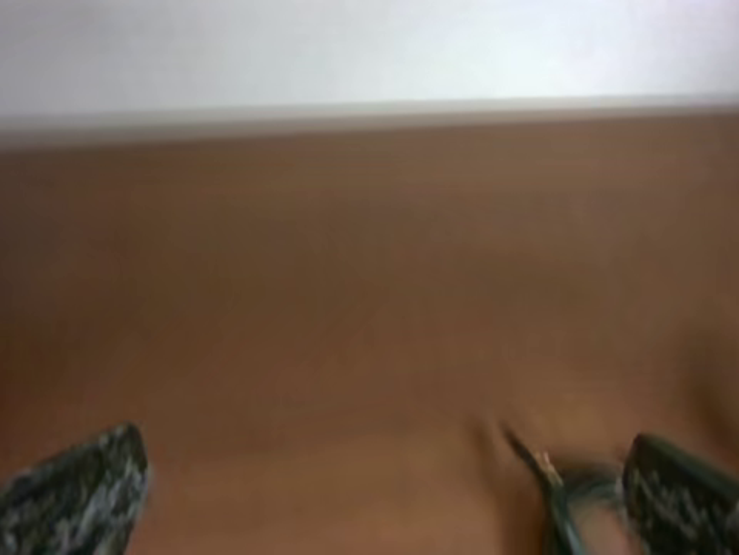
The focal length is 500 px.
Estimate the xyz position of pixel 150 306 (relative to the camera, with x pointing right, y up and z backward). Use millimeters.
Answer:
(-194, -25, -454)

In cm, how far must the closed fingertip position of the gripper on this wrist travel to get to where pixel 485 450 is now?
32.5

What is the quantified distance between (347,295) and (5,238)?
1.084ft

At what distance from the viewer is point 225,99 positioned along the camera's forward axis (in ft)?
1.994

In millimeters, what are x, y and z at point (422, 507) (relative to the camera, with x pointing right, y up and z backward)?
(39, -169, -363)

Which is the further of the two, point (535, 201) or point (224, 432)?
point (535, 201)

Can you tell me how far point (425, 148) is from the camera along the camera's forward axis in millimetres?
607

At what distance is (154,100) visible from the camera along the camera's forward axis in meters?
0.596

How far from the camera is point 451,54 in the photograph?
60.0 cm

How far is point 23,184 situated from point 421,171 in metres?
0.422

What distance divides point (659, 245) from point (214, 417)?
1.589 ft

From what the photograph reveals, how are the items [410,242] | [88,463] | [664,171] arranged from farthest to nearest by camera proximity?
[664,171] → [410,242] → [88,463]

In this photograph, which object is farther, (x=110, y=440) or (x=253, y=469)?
(x=253, y=469)

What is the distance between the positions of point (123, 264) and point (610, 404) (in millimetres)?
458

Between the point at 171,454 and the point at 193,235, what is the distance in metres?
0.217

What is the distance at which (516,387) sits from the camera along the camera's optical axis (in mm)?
424

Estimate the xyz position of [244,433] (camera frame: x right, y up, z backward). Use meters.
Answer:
(-0.096, -0.120, -0.389)

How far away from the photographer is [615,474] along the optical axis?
0.383m

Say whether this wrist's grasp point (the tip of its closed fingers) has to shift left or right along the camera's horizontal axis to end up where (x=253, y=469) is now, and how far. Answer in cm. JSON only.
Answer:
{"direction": "left", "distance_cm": 9.0}

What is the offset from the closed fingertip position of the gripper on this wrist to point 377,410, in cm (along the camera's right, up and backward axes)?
(0.3, -7.4, -31.1)

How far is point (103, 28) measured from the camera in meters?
0.524

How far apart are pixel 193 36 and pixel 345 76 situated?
0.565 ft

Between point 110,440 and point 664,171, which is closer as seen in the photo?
point 110,440

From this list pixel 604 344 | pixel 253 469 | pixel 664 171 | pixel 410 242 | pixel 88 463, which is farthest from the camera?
pixel 664 171

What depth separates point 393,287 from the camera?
0.481 metres

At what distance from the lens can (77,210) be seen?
1.696 ft

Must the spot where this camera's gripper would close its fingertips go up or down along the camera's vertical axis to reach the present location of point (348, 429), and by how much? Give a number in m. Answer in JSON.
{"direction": "down", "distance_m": 0.086}
